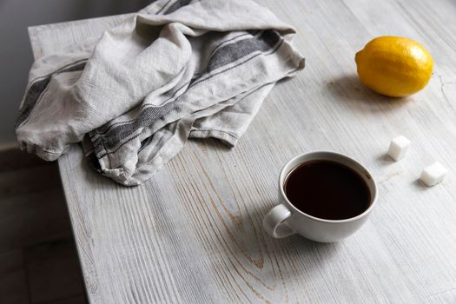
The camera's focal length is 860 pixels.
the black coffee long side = 8 centimetres
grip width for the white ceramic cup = 9 centimetres
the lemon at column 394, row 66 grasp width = 7 centimetres
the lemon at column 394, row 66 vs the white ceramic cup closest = The white ceramic cup
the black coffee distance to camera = 82 centimetres
